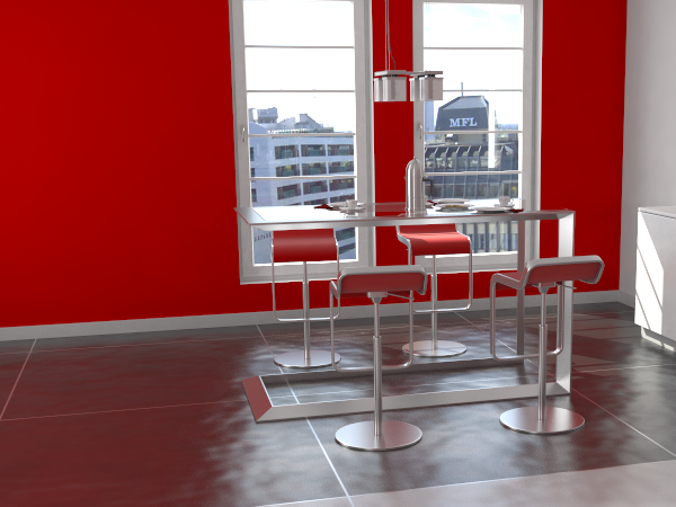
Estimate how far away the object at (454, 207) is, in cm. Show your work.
Opposite edges: (436, 207), (472, 207)
Physical size ≈ 19.7 cm
Size in the image = 472 - 436 = 36 px
Focal length ≈ 1000 px
Distance from the camera = focal length * physical size / size in the image = 1000 * 19.7 / 36 = 547.2 cm
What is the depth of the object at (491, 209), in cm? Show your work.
Opposite edges: (472, 208), (510, 208)
Physical size ≈ 20.3 cm
Size in the image = 510 - 472 = 38 px
Distance from the camera = focal length * physical size / size in the image = 1000 * 20.3 / 38 = 534.2 cm
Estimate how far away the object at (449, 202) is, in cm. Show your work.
Opposite edges: (433, 202), (468, 202)
Physical size ≈ 20.1 cm
Size in the image = 468 - 433 = 35 px
Distance from the camera = focal length * physical size / size in the image = 1000 * 20.1 / 35 = 574.3 cm
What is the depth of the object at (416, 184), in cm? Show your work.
Opposite edges: (417, 159), (419, 216)
Physical size ≈ 30.7 cm
Size in the image = sqrt((419 - 417)^2 + (216 - 159)^2) = 57 px
Distance from the camera = focal length * physical size / size in the image = 1000 * 30.7 / 57 = 538.6 cm
